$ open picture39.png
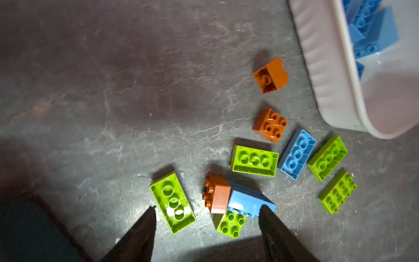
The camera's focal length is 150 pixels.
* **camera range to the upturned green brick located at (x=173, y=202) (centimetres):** 18.1
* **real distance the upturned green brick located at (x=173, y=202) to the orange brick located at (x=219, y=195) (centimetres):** 5.7
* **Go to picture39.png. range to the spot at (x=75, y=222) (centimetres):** 16.5
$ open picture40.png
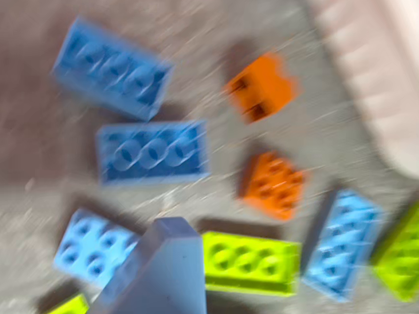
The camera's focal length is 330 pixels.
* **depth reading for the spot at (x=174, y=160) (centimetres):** 20.5
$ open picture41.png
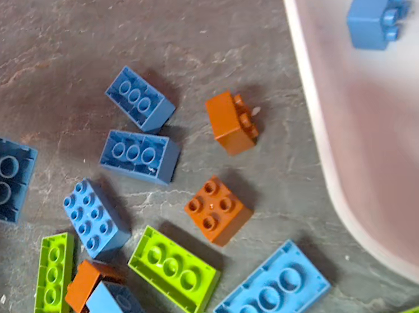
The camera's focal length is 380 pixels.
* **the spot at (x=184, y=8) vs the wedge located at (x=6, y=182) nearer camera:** wedge located at (x=6, y=182)
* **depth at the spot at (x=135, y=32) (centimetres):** 38.5
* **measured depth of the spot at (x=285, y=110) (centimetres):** 28.5
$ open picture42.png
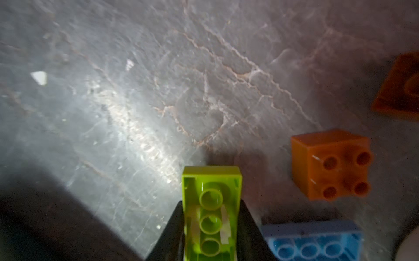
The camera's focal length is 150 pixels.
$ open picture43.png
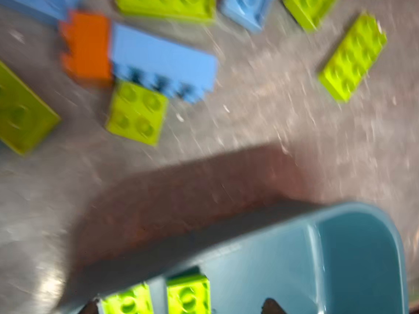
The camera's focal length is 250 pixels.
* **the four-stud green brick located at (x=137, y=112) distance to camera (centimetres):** 15.6
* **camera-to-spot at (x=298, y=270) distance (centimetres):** 23.1
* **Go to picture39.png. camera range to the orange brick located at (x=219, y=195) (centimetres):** 17.0
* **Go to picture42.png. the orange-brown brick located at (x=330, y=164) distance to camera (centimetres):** 7.8
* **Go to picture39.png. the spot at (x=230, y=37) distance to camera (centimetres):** 19.3
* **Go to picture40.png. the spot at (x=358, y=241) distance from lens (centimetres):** 25.7
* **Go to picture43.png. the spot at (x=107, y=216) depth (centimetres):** 17.0
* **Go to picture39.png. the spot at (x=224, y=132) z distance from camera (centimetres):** 20.0
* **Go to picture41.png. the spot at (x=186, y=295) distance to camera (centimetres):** 26.3
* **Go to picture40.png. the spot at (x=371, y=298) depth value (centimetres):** 26.6
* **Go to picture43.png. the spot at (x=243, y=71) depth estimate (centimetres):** 20.4
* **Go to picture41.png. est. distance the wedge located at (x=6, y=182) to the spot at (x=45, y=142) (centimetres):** 18.0
